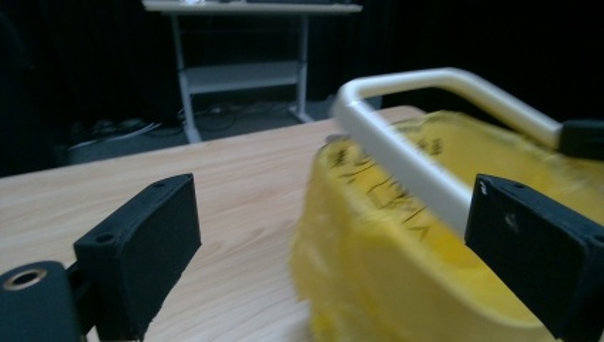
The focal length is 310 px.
Question: How far would I have to move to get from point (316, 30) to point (238, 193) in a straight line?
[a] 416.2 cm
[b] 201.8 cm
[c] 289.8 cm
[d] 140.6 cm
Answer: [b] 201.8 cm

Question: Using depth, how far is point (516, 258) from point (224, 282)?
[a] 59.8 cm
[b] 27.2 cm
Answer: [b] 27.2 cm

Question: How far away does point (516, 258) sit from the point where this was shot?
[a] 7.6 cm
[b] 10.8 cm
Answer: [a] 7.6 cm

Question: I need to know if point (238, 193) is closer than 90 cm to the camera.
[a] Yes
[b] No
Answer: [a] Yes

